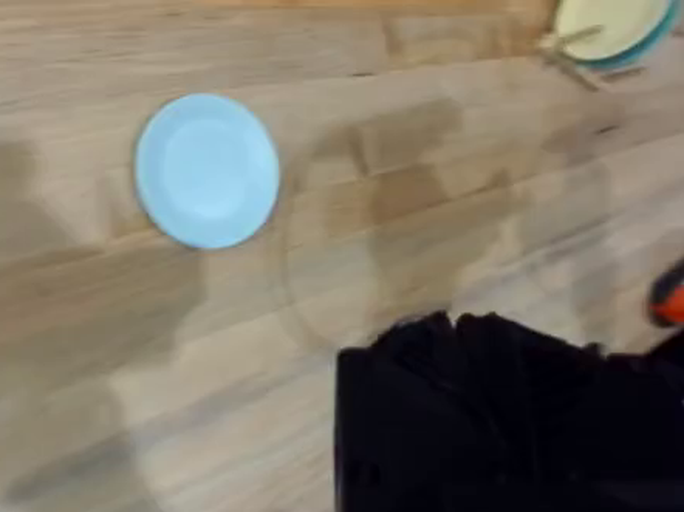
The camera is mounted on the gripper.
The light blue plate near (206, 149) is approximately 11.4 centimeters in width.
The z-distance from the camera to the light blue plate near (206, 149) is 42.9 centimeters.
